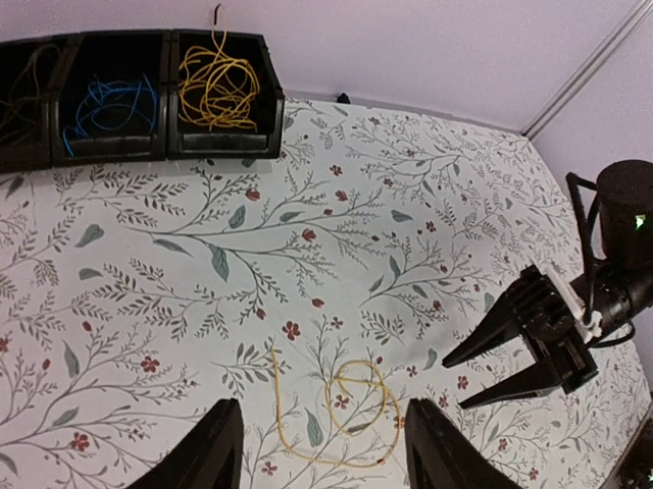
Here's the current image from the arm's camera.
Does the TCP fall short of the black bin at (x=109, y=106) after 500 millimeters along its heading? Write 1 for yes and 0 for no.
0
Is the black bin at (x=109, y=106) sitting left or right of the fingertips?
left
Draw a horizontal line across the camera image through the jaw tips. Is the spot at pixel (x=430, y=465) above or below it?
below
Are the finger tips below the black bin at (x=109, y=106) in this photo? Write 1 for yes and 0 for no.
1
